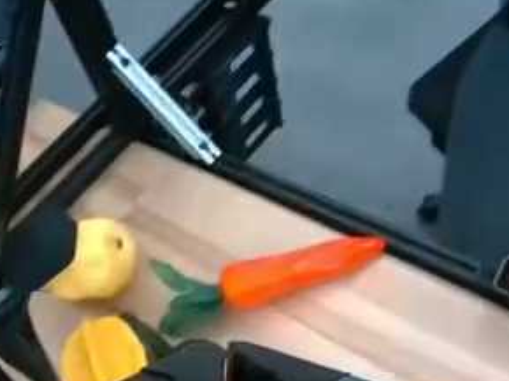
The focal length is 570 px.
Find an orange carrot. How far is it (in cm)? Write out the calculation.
Pixel: (262, 278)
Edges: (222, 290), (381, 252)
Size in the image = sqrt((381 - 222)^2 + (290 - 252)^2) = 163 px
True size: about 14.4 cm
Depth = focal length * true size / size in the image = 570 * 14.4 / 163 = 50.4 cm
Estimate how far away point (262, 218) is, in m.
0.57
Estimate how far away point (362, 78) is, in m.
1.50
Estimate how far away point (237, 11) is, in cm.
72.0
